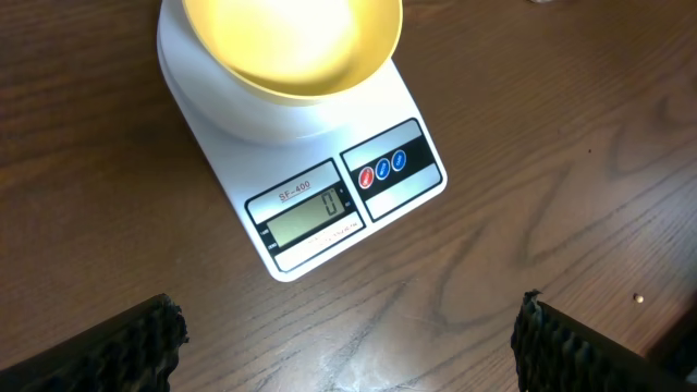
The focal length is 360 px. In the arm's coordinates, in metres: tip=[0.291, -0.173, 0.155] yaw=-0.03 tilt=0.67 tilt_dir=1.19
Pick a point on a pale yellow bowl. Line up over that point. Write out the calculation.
Pale yellow bowl: at (289, 45)
Going straight down, the gripper lands at: (290, 281)
Error right in the picture: about -0.011 m
Error up in the picture: about 0.149 m
Picture right, in the arm's axes = (cos(yaw), sin(yaw)) = (cos(-0.03), sin(-0.03)) = (1.000, -0.030)
Picture up, in the arm's axes = (-sin(yaw), cos(yaw)) = (0.030, 1.000)
Move = error right * picture right + error up * picture up = -0.011 * (1.000, -0.030) + 0.149 * (0.030, 1.000) = (-0.007, 0.149) m
Target = tip + move = (0.291, -0.173) + (-0.007, 0.149) = (0.284, -0.024) m
Length of the move = sqrt((-0.007)^2 + 0.149^2) = 0.149 m
Lined up before the move (within 0.02 m)? 0.149 >= 0.02, so no
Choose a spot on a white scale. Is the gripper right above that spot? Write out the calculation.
White scale: at (328, 212)
Going straight down, the gripper lands at: (290, 281)
Error right in the picture: about 0.024 m
Error up in the picture: about 0.047 m
Picture right, in the arm's axes = (cos(yaw), sin(yaw)) = (cos(-0.03), sin(-0.03)) = (1.000, -0.030)
Picture up, in the arm's axes = (-sin(yaw), cos(yaw)) = (0.030, 1.000)
Move = error right * picture right + error up * picture up = 0.024 * (1.000, -0.030) + 0.047 * (0.030, 1.000) = (0.025, 0.046) m
Target = tip + move = (0.291, -0.173) + (0.025, 0.046) = (0.316, -0.127) m
Length of the move = sqrt(0.025^2 + 0.046^2) = 0.052 m
Lined up (within 0.02 m)? 0.052 >= 0.02, so no
